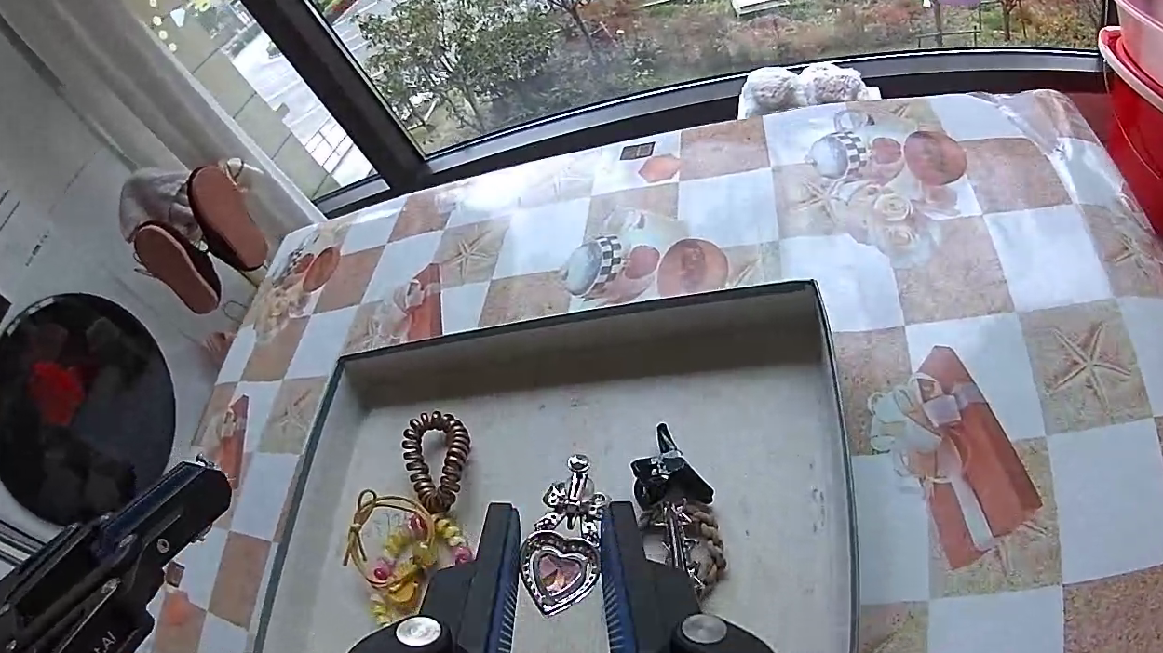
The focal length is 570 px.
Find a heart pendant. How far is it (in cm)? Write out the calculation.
Pixel: (558, 567)
Opposite edges: (536, 531), (579, 599)
Apparent size = sqrt((579 - 536)^2 + (599 - 531)^2) = 80 px
Real size ≈ 1.9 cm
Distance = focal length * real size / apparent size = 570 * 1.9 / 80 = 13.5 cm
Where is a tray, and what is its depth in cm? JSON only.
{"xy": [738, 366], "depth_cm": 26.9}
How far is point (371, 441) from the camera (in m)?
0.35
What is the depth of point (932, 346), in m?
0.23
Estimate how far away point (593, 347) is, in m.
0.30
